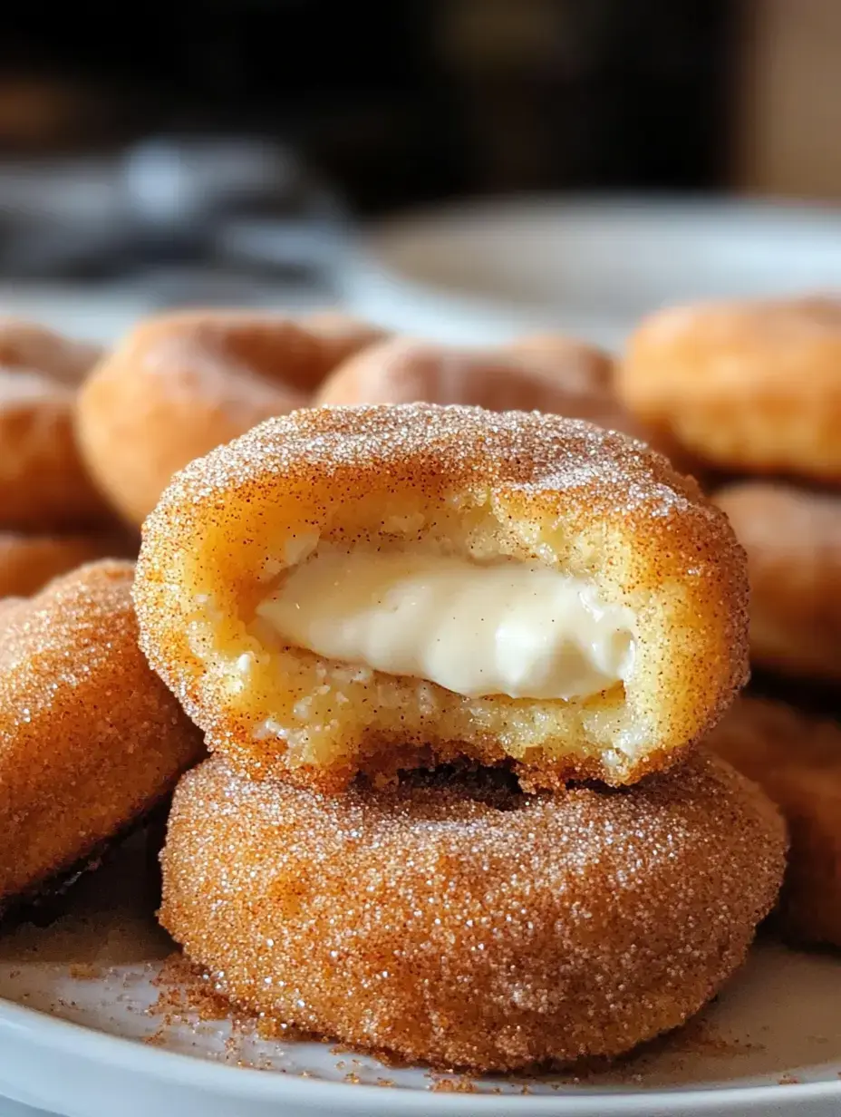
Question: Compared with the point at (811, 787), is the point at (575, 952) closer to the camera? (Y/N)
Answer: Y.

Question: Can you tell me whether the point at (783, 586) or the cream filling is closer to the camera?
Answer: In the comparison between the point at (783, 586) and the cream filling, the closer to the camera is the cream filling.

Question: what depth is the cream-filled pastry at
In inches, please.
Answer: The distance between the lens and the cream-filled pastry is 9.0 inches.

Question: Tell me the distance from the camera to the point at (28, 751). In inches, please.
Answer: The point at (28, 751) appears at a camera distance of 9.1 inches.

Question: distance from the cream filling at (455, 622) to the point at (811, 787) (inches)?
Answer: A straight line from the cream filling at (455, 622) to the point at (811, 787) would be 2.4 inches long.

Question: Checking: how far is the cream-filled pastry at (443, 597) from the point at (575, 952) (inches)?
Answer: Straight-line distance, the cream-filled pastry at (443, 597) to the point at (575, 952): 1.7 inches.

